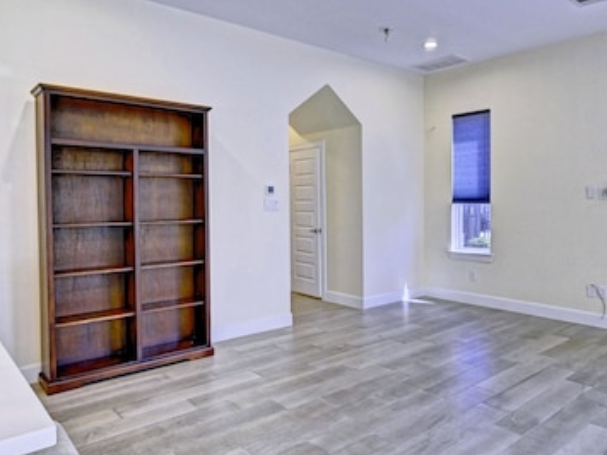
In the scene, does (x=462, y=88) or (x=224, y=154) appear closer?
(x=224, y=154)

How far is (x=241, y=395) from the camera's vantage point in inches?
132

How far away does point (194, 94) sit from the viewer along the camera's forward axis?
4.42m

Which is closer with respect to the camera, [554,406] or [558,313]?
[554,406]

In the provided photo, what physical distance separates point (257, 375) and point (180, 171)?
1.82m

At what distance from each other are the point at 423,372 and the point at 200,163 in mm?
2443

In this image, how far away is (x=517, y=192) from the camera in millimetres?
5257

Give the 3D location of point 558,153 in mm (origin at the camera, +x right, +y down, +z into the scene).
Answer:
(2646, -772, 4882)

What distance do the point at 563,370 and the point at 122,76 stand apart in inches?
160

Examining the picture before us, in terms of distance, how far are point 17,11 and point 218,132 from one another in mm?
1641

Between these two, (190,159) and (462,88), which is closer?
(190,159)

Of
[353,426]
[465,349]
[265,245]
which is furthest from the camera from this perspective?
[265,245]

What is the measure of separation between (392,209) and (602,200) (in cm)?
234

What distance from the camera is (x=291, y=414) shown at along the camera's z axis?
3024 millimetres

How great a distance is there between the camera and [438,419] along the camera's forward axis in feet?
9.35

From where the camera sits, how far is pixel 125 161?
4.01 metres

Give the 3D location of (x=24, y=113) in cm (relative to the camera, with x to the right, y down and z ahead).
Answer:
(-193, -80, 371)

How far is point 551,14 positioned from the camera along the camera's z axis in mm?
4062

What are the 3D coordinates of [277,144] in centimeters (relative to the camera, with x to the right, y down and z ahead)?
(-23, -82, 495)

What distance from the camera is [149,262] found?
13.7 ft

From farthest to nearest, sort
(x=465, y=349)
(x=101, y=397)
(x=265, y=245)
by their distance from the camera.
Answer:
1. (x=265, y=245)
2. (x=465, y=349)
3. (x=101, y=397)

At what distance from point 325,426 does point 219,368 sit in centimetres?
131

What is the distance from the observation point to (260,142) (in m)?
4.83
